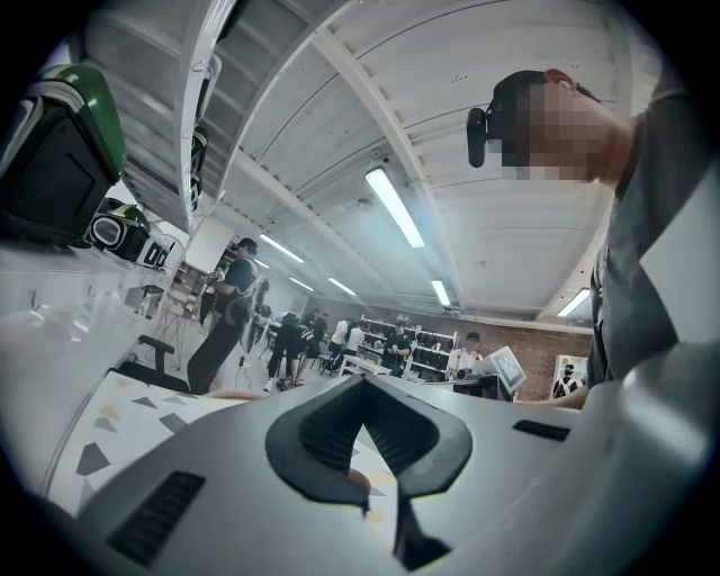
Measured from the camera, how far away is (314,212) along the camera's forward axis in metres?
2.861

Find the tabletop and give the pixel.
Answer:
(106,423)

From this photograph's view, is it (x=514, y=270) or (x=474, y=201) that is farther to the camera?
(x=514, y=270)

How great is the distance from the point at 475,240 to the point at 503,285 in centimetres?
151.6

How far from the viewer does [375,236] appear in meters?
2.971

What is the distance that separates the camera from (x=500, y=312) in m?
3.799

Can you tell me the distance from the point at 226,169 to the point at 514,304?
543.3cm

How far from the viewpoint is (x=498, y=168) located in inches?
45.56

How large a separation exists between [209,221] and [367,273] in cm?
503.1

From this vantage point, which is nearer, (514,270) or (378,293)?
(514,270)

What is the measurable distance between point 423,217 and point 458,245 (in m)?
0.780

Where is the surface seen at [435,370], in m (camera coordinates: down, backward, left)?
(1.972, -3.657, -1.787)

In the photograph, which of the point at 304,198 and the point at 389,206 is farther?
the point at 304,198

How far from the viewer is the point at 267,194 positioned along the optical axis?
264.7 centimetres

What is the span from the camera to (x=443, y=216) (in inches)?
80.39

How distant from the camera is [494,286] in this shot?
3.018m

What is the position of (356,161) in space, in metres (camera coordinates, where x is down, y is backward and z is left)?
(-1.489, -1.701, 0.065)

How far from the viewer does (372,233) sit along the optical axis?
2.898 m
